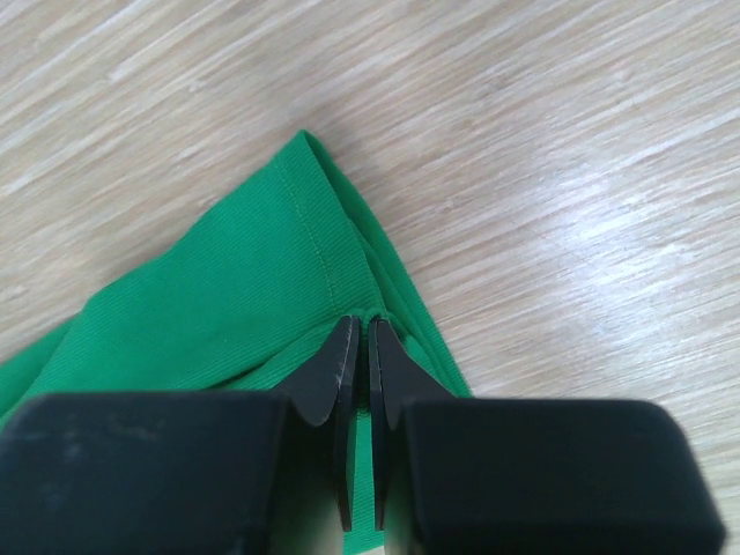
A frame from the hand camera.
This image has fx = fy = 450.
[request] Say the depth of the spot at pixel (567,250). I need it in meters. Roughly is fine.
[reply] 0.18
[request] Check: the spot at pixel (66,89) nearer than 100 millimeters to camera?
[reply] No
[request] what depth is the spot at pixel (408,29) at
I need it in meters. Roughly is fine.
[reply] 0.17
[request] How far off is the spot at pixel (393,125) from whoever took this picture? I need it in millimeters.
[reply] 182
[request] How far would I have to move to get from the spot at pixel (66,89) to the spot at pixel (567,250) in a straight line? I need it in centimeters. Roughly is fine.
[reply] 23
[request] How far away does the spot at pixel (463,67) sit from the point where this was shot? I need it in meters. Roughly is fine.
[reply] 0.17
